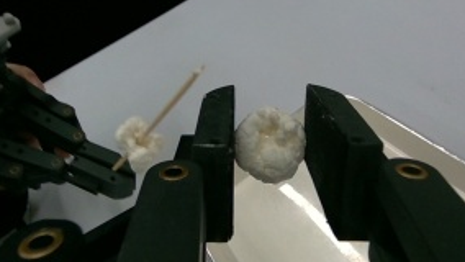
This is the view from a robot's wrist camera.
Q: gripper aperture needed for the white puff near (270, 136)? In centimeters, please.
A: About 1.7 cm.
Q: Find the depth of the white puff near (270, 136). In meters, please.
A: About 0.086 m.
